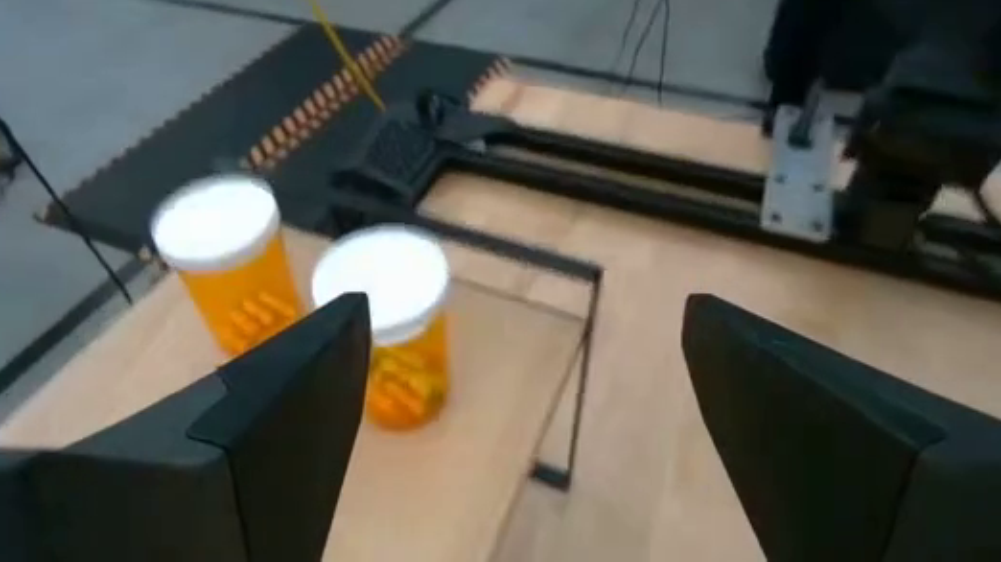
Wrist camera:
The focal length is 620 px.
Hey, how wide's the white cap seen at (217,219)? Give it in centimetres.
4.4 cm
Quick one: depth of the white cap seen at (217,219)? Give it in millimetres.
228 mm
